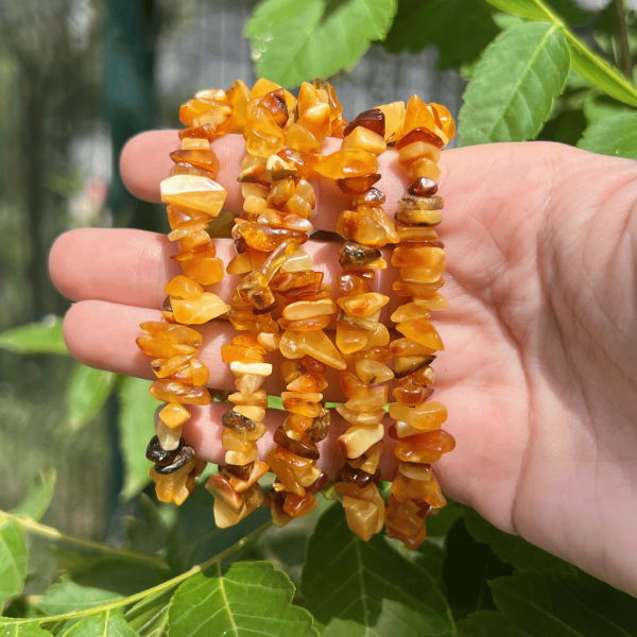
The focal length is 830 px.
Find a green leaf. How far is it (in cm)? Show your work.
Location: (368, 586)
Edge pixels: (308, 551), (451, 634)
Apparent span = √((451 − 308)² + (634 − 551)²) = 165 px
Actual span ≈ 3.7 cm
Depth = focal length × actual span ÷ apparent span = 830 × 3.7 ÷ 165 = 18.6 cm
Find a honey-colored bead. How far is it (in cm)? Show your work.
Location: (193, 193)
Edge pixels: (160, 186), (224, 200)
Apparent span = √((224 − 160)² + (200 − 186)²) = 66 px
Actual span ≈ 1.4 cm
Depth = focal length × actual span ÷ apparent span = 830 × 1.4 ÷ 66 = 17.6 cm
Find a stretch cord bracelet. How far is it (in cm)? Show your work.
Location: (417, 325)
Edge pixels: (411, 548), (420, 102)
Apparent span = √((420 − 411)² + (548 − 102)²) = 446 px
Actual span ≈ 9.6 cm
Depth = focal length × actual span ÷ apparent span = 830 × 9.6 ÷ 446 = 17.9 cm
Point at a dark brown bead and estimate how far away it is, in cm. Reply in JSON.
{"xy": [420, 137], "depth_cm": 17.7}
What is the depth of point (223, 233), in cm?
20.2
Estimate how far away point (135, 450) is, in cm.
22.3
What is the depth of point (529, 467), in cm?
18.4
